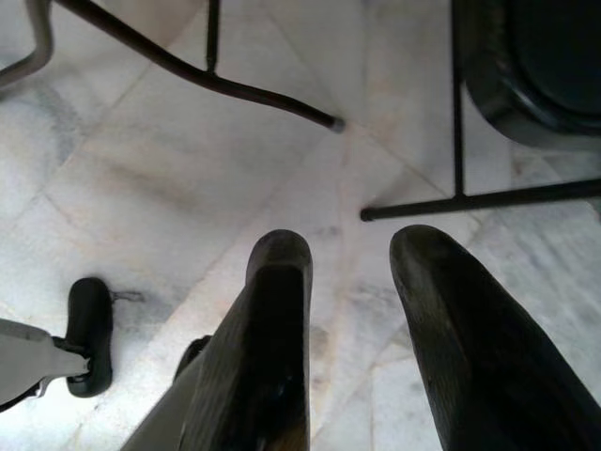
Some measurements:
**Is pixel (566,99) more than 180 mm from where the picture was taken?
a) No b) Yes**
b

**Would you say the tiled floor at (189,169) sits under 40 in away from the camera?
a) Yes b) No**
a

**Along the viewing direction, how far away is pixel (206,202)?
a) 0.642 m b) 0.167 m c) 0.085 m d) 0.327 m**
a

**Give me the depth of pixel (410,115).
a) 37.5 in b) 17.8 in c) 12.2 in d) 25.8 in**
d

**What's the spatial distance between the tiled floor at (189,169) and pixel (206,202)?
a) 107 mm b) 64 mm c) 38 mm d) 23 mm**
b

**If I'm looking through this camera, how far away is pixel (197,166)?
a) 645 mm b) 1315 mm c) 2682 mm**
a

